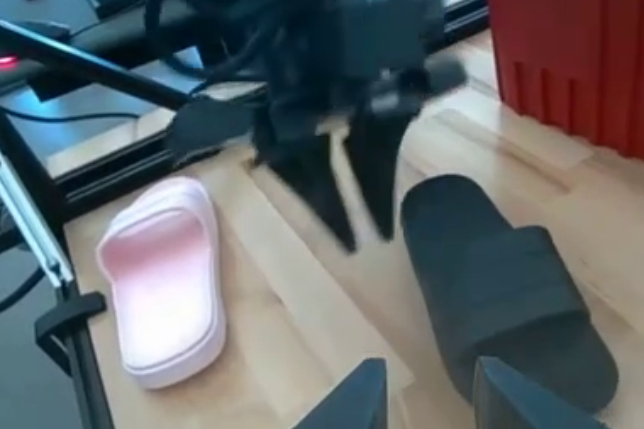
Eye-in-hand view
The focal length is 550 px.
As pictured, is the black slide seen at (509,312) to the right or the left of the gripper fingers?
Right.

Going by the photo, to move the pale pink slide seen at (158,251) to where the black slide seen at (509,312) is, would you go right or left?
Right.

